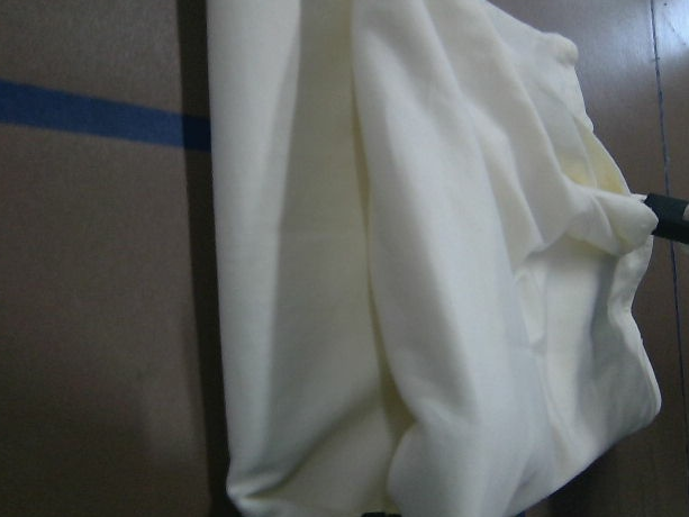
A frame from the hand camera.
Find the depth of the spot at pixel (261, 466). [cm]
~15.2 cm
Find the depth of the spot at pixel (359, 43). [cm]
~16.7 cm
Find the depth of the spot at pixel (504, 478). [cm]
~15.8 cm
